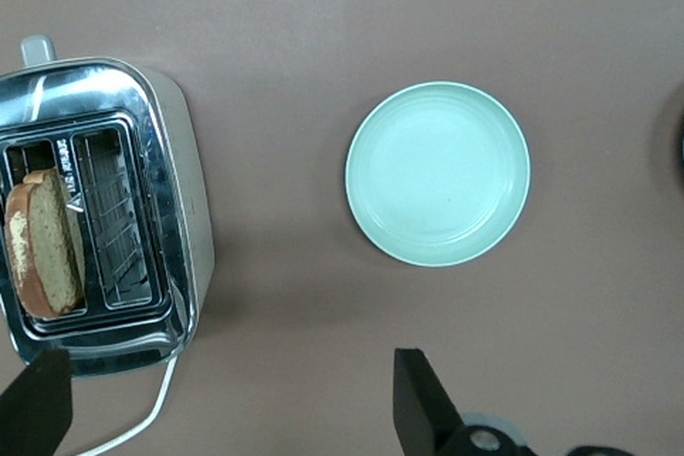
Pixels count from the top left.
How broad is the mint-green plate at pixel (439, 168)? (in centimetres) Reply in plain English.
For the mint-green plate at pixel (439, 168), the width is 19.7 centimetres.
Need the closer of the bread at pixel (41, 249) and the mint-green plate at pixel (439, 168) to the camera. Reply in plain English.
In the depth comparison of the bread at pixel (41, 249) and the mint-green plate at pixel (439, 168), the closer one is the bread.
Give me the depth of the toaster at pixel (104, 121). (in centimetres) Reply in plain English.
In camera coordinates, the toaster at pixel (104, 121) has a depth of 41.5 centimetres.
